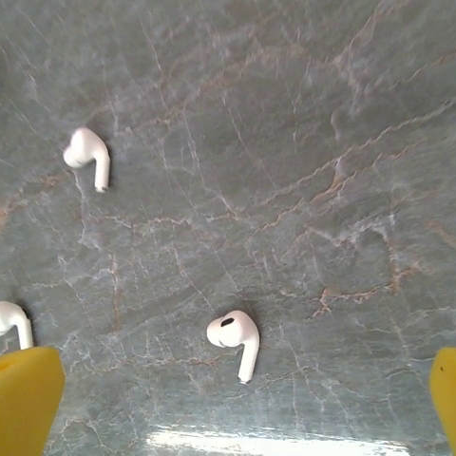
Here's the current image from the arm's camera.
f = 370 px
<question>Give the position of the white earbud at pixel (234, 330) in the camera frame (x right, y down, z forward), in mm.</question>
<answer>(-5, 45, 159)</answer>
